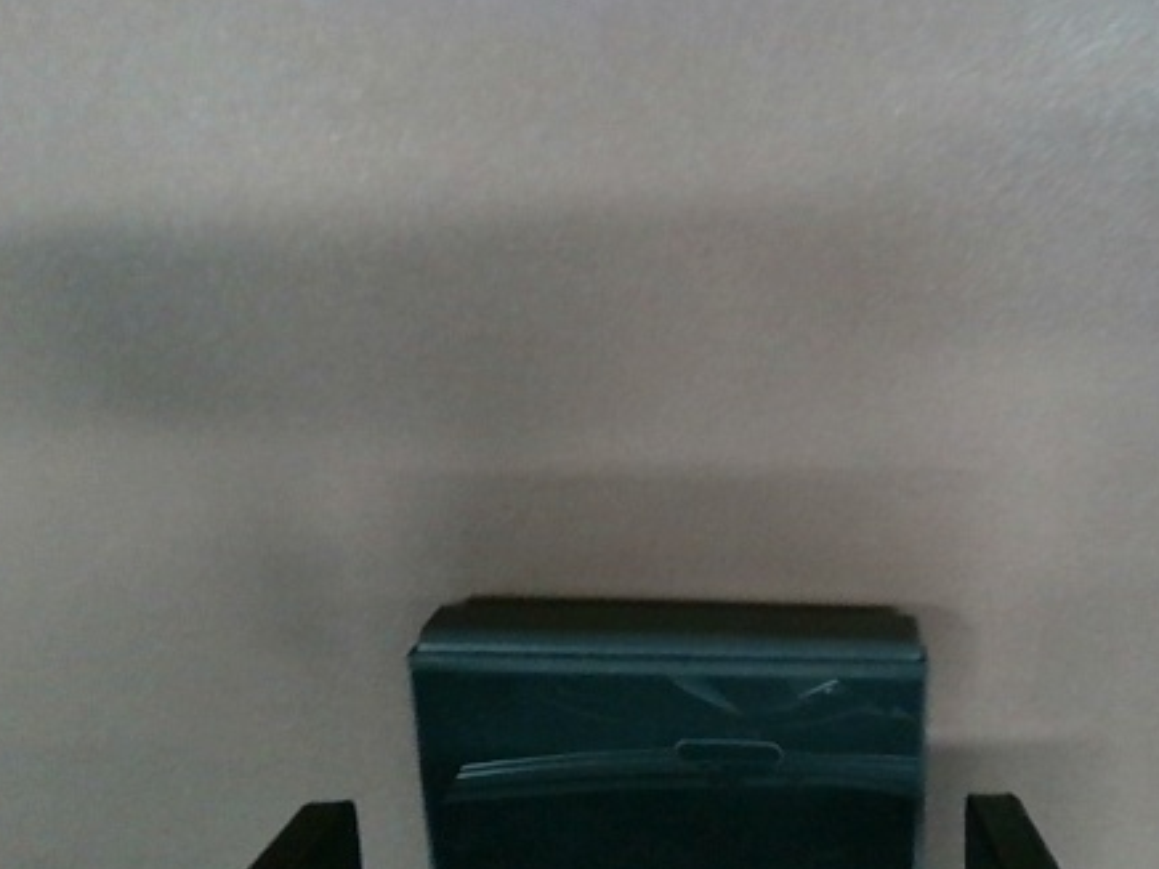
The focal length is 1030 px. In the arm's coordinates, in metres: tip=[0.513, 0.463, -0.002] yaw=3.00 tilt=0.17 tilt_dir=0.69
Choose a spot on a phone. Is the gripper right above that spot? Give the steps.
Phone: at (671, 838)
Where the gripper would land: (664, 817)
Offset right in the picture ≈ 0.006 m
Offset up in the picture ≈ 0.014 m (measured parallel to the ground, though from here the point appears below the landing spot)
Picture right, in the arm's axes = (cos(yaw), sin(yaw)) = (cos(3.00), sin(3.00)) = (-0.990, 0.141)
Picture up, in the arm's axes = (-sin(yaw), cos(yaw)) = (-0.141, -0.990)
Move = offset right · picture right + offset up · picture up = 0.006 · (-0.990, 0.141) + 0.014 · (-0.141, -0.990) = (-0.008, -0.013) m
New position = tip + move = (0.513, 0.463) + (-0.008, -0.013) = (0.505, 0.450) m
Length of the move = √((-0.008)² + (-0.013)²) = 0.015 m
Lined up (within 0.02 m)? 0.015 < 0.02, so yes
